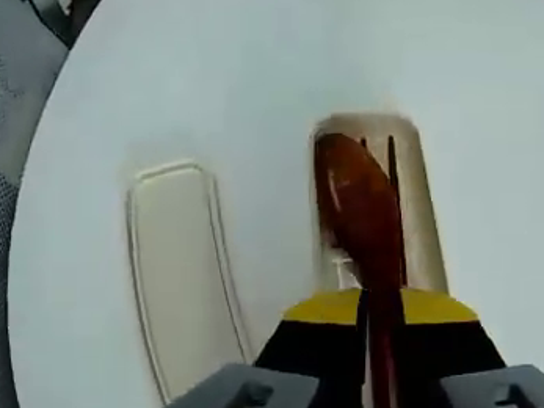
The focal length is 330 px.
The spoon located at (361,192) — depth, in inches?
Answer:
5.0 inches
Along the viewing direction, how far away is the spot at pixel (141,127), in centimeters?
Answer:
20.0 centimeters
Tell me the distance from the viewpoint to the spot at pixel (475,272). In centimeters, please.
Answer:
13.6 centimeters
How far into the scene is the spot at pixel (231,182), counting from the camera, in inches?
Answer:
6.9 inches
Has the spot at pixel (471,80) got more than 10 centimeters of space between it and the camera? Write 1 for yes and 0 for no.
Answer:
1
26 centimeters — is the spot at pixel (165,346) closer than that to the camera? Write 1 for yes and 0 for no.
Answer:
1
